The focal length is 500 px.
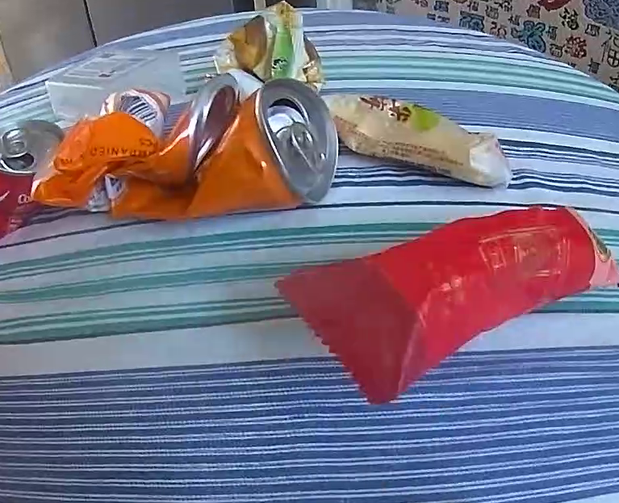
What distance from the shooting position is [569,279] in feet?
0.440

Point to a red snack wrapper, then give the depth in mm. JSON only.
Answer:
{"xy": [453, 297], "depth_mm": 116}

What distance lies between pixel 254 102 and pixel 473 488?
156 mm

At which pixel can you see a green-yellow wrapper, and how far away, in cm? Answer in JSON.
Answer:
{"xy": [275, 43], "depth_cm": 25.8}

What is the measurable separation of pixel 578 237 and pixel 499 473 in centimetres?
7.5

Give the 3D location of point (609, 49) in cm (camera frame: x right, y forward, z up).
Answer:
(46.1, 66.2, 36.8)

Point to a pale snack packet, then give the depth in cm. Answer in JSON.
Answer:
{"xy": [420, 140], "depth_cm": 20.5}

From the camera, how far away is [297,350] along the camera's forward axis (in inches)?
5.99

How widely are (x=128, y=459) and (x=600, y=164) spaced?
261 mm

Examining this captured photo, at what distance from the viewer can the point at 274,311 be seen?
16.5 centimetres

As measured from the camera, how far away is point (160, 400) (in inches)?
5.55

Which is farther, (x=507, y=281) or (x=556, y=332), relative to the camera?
(x=556, y=332)

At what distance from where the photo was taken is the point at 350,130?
22.7cm

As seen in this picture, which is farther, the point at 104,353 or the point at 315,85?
the point at 315,85

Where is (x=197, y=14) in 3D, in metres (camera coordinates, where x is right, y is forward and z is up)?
(-0.225, 0.911, 0.493)

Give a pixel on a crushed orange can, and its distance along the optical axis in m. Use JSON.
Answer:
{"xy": [267, 160], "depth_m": 0.188}

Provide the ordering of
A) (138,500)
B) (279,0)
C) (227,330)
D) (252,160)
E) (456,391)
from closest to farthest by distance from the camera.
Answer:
(138,500), (456,391), (227,330), (252,160), (279,0)

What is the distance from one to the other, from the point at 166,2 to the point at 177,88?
0.787 metres

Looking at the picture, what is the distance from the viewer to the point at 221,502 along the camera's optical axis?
0.379 feet

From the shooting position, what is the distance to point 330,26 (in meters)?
0.407

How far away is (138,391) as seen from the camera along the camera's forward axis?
0.144 meters
